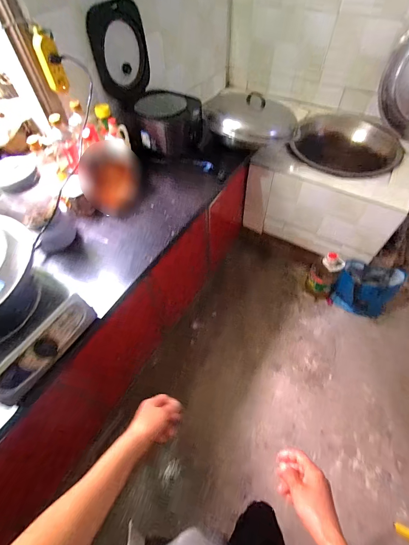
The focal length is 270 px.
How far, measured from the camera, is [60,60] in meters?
0.83

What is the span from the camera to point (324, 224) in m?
1.35

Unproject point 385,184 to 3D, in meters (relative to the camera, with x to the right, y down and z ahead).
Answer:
(0.795, -0.387, 1.196)

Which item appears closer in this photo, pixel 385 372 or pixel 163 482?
pixel 163 482

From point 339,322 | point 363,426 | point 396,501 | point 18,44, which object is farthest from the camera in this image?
point 339,322

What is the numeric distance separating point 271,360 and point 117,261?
36.41 inches

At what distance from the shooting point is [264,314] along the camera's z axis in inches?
61.33

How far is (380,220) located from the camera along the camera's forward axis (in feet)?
3.90

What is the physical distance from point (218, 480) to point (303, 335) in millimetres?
800

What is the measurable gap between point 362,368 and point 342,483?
0.51 meters

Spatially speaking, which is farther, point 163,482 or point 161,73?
point 161,73

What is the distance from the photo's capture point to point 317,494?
0.41 m

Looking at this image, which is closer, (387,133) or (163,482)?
(163,482)

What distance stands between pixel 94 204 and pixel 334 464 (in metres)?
1.37

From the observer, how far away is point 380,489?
1.07m

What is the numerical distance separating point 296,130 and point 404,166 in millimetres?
514

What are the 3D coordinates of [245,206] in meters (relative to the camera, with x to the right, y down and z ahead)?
(0.227, -0.370, 1.526)

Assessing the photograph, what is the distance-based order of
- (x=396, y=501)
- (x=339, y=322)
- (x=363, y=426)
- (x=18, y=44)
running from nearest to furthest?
(x=18, y=44) → (x=396, y=501) → (x=363, y=426) → (x=339, y=322)

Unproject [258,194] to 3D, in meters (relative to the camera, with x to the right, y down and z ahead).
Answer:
(0.280, -0.400, 1.407)

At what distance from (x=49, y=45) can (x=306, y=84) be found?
4.091ft

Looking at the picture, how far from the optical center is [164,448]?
1.18m

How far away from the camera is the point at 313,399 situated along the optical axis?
125.7 cm

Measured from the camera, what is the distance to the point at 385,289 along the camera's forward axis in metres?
1.35
